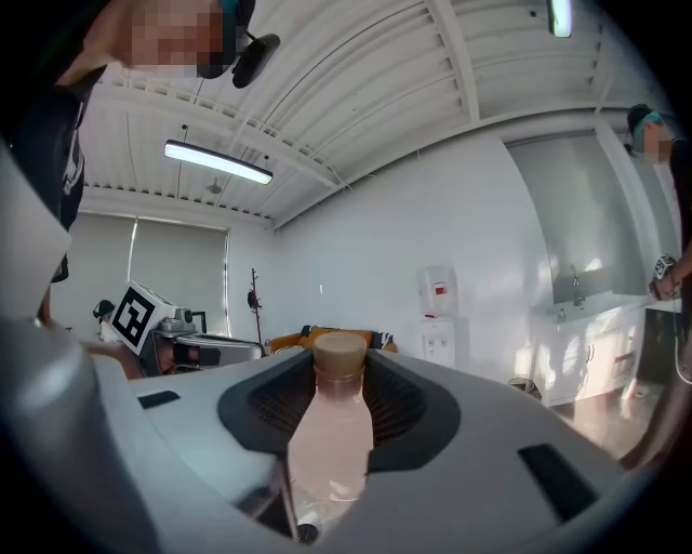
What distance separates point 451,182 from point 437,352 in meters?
1.69

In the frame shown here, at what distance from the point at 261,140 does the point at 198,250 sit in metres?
2.30

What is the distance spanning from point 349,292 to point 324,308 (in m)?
0.56

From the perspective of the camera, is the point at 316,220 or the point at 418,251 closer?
the point at 418,251

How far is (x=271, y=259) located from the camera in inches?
131.72

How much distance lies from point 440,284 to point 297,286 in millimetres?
2419

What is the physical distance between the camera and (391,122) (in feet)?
4.50

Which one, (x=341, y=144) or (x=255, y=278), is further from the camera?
(x=255, y=278)

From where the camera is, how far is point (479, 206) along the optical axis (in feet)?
4.14

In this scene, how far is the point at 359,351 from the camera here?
9.0cm

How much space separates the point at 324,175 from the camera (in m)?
2.01

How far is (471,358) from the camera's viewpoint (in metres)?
1.24

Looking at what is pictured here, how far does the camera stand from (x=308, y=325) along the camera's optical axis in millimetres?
2749

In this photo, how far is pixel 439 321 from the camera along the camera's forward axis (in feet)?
4.07

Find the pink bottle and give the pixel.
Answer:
(331,433)

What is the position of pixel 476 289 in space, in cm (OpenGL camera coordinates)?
(122.7, -17.1, -128.4)

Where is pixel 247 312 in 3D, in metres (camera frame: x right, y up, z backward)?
(-1.869, -0.782, -2.795)

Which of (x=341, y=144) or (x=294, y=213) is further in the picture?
(x=294, y=213)
